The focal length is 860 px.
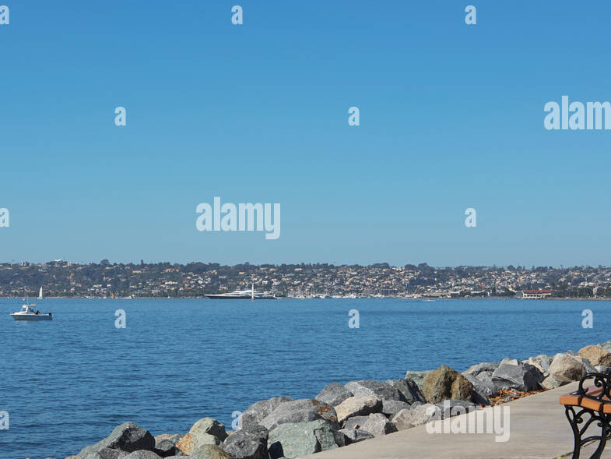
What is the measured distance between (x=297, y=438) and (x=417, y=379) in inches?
443

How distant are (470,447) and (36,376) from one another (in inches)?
1534

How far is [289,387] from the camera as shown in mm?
37155

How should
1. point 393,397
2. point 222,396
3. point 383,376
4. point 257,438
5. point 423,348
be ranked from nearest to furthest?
1. point 257,438
2. point 393,397
3. point 222,396
4. point 383,376
5. point 423,348

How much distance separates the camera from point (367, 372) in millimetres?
45130

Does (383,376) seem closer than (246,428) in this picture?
No

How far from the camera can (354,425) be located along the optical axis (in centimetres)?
1469

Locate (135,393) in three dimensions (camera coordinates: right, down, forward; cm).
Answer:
(-711, 688, 3542)

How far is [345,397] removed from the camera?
786 inches

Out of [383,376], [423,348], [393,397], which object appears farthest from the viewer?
[423,348]

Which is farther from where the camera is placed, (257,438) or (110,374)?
(110,374)

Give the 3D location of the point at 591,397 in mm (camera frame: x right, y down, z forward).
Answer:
(2519, 1489, 7779)

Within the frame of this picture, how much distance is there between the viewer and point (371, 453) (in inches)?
368

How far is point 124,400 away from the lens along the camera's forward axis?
33078 millimetres

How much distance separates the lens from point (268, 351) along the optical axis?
61931 mm

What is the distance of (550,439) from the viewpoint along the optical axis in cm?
1003

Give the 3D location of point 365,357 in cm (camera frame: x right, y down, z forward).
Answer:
(393, 841, 5682)

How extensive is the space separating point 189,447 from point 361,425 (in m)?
2.90

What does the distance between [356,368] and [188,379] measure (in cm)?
1050

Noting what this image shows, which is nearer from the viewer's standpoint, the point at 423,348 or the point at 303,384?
the point at 303,384

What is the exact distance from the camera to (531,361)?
1027 inches

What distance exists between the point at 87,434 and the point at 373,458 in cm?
1788

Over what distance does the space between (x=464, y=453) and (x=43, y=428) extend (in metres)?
20.3
